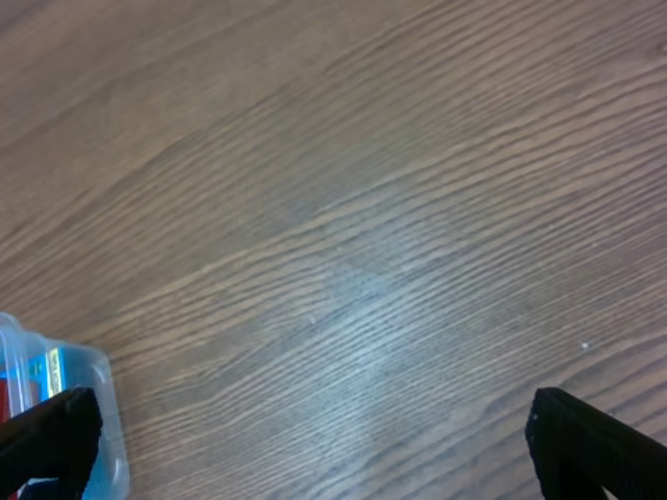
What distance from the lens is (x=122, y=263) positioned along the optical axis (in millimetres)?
354

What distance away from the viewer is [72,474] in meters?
0.084

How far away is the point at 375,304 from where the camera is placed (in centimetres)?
30.8

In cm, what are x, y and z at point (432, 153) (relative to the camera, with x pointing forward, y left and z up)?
(33.4, -7.2, 7.1)

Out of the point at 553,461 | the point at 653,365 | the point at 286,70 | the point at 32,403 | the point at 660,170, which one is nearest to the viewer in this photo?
the point at 553,461

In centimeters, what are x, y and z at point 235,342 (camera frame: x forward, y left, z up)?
(31.8, 7.0, -6.6)

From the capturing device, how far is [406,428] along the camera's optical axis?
282 mm

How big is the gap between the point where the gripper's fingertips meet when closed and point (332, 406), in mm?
210

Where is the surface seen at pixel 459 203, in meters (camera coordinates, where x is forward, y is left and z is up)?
(0.319, -0.087, 0.032)

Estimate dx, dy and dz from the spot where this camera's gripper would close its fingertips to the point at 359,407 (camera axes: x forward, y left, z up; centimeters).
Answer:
(19.5, -2.2, -6.7)

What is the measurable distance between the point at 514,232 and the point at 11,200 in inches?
16.83

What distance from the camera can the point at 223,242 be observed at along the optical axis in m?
0.343

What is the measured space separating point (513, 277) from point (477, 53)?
0.583ft

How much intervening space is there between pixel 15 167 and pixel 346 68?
32.2 cm

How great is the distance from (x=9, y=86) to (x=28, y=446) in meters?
0.509

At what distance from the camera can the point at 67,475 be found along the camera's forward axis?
8.3 centimetres

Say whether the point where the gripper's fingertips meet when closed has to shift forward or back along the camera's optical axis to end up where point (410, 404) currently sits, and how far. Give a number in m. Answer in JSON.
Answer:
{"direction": "forward", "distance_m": 0.191}

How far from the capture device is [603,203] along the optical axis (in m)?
0.301

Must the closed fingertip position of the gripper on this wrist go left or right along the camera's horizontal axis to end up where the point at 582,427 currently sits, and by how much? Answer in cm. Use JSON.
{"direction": "right", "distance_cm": 4.7}

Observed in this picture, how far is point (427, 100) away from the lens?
34.8cm

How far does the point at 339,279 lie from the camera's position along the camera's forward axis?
318 mm

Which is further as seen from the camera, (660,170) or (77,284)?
(77,284)

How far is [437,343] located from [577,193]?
0.448 feet

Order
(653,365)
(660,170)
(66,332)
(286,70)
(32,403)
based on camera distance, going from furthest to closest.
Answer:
(286,70), (66,332), (660,170), (653,365), (32,403)

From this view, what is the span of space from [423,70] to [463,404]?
248 millimetres

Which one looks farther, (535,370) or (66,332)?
(66,332)

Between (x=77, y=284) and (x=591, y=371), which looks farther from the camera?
(x=77, y=284)
